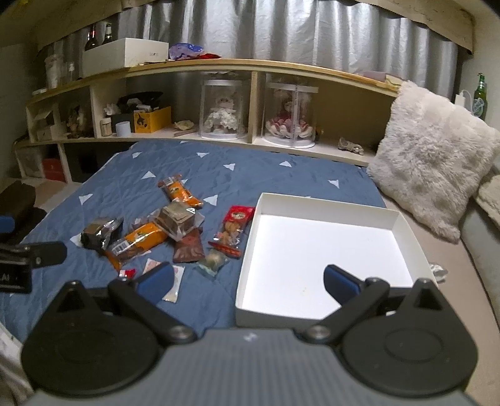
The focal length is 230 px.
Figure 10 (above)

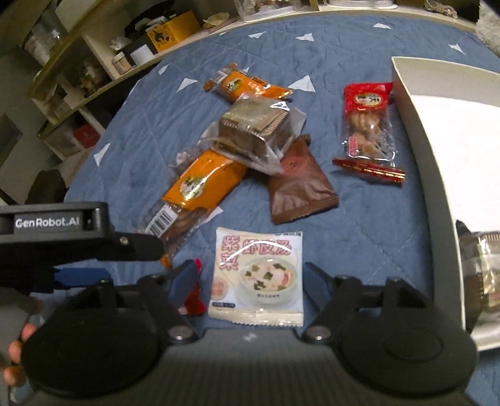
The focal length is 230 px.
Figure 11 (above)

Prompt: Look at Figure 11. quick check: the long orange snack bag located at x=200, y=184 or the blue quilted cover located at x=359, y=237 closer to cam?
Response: blue quilted cover

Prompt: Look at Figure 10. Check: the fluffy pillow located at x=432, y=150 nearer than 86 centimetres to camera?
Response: Yes.

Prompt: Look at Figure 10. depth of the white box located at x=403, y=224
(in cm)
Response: 42.8

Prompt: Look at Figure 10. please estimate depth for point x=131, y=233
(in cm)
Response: 38.6

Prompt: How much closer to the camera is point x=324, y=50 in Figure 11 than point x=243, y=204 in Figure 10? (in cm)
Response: 23.7

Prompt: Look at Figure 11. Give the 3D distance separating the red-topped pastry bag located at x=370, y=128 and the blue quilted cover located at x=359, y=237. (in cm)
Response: 10.0

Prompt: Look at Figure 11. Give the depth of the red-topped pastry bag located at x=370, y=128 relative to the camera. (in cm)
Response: 17.9

